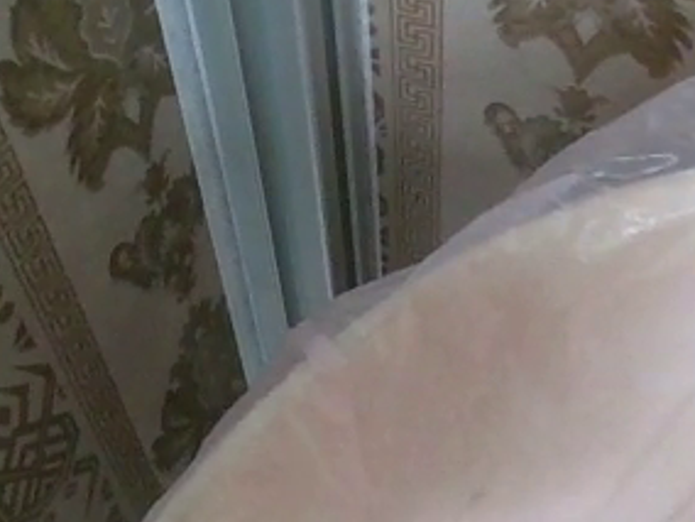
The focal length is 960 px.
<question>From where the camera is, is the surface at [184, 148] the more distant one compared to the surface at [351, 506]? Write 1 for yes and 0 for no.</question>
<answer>1</answer>
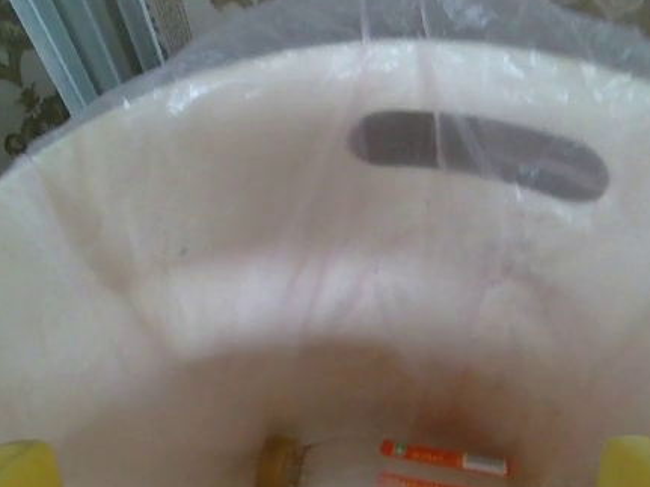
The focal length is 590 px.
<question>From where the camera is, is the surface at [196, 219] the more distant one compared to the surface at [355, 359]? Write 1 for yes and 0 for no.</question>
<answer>0</answer>
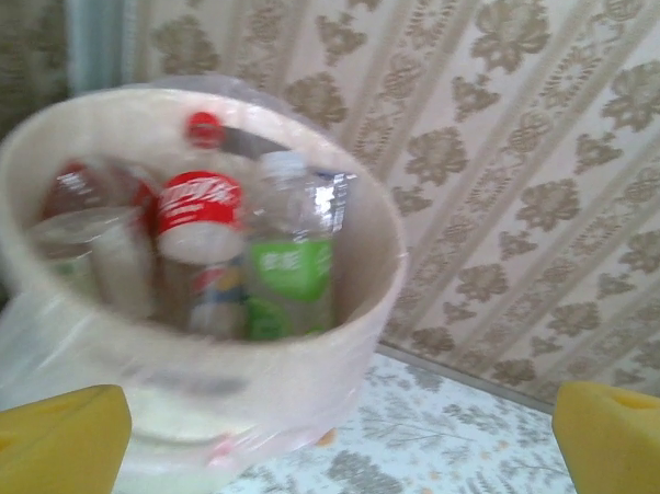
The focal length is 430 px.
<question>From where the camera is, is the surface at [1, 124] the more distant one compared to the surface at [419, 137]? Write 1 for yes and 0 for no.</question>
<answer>0</answer>
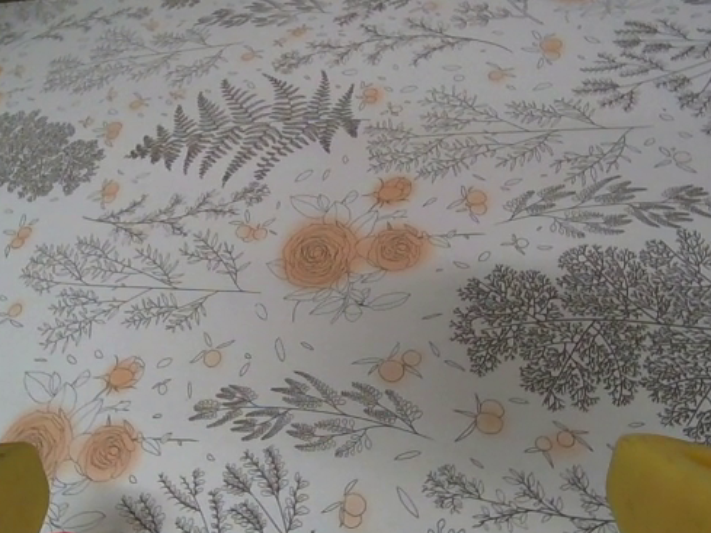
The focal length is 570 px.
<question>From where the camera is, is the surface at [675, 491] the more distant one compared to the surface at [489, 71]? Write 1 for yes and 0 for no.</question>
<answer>0</answer>
